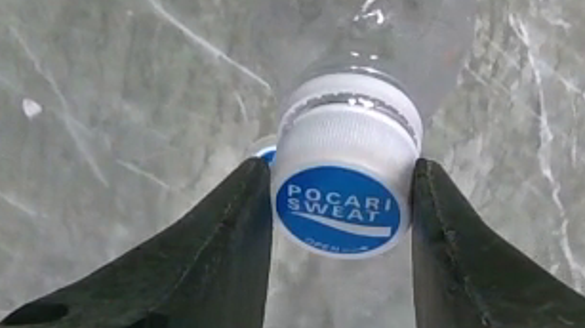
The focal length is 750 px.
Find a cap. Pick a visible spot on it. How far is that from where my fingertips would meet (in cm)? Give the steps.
Where the fingertips would meet: pixel (339, 178), depth ≈ 14.9 cm
Cap: pixel (349, 136), depth ≈ 14.1 cm
Forward = object depth − fingertip depth = 14.1 − 14.9 = -0.8 cm
Right of the fingertips ≈ 0.2 cm
Down from the fingertips ≈ -0.9 cm
Total distance = √(forward² + right² + down²) = √((-0.8)² + 0.2² + (-0.9)²) = 1.2 cm
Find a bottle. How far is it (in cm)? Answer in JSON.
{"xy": [366, 42], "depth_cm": 16.6}
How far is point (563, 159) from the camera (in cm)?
44.3
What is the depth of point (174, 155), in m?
0.394
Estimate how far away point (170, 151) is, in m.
0.394
